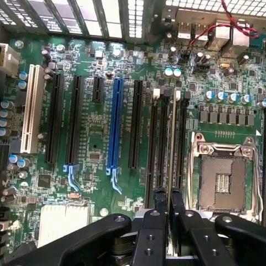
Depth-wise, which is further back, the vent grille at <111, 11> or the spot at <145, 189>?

The spot at <145, 189>

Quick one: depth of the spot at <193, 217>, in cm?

Around 10.7 cm

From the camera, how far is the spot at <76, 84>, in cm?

Around 22.0 cm

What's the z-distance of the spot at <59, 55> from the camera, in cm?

Around 23.3 cm

